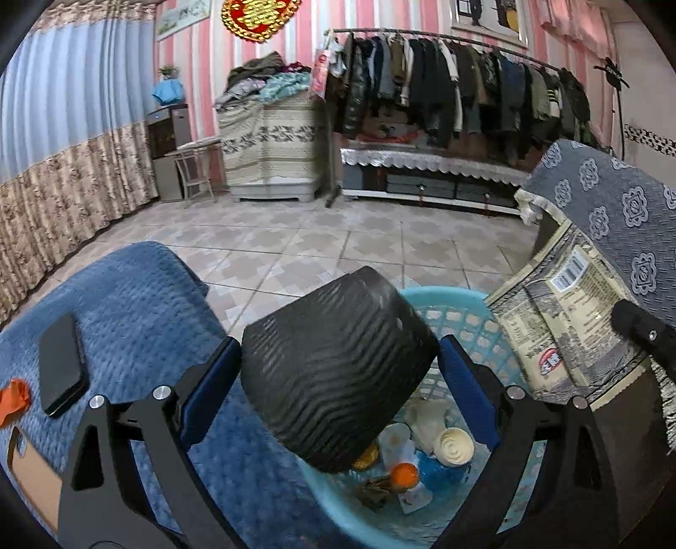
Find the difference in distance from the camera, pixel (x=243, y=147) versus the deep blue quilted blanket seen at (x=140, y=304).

60.2 inches

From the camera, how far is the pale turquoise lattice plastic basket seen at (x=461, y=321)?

10.4 inches

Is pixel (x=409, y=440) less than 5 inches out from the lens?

Nope

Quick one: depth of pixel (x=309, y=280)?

45.1 inches

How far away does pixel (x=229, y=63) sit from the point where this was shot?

69.7 inches

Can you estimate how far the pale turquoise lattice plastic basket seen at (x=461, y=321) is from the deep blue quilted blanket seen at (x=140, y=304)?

14.8 inches

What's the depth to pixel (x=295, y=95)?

59.5 inches

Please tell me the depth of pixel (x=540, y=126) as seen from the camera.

46.7 inches

